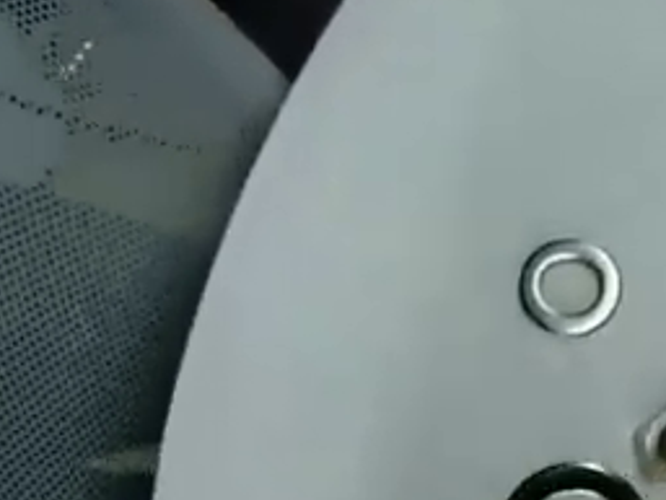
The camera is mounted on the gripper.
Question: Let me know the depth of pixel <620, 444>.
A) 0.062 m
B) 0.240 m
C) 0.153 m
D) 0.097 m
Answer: C

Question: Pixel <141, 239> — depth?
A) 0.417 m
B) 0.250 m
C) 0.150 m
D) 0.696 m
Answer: B

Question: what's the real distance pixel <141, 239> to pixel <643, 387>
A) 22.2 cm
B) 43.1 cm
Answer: A

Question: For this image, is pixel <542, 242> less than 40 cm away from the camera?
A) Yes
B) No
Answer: A

